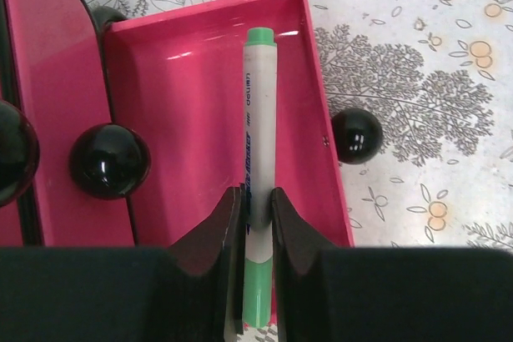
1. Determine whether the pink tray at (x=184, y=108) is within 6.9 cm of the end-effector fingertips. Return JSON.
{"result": false}
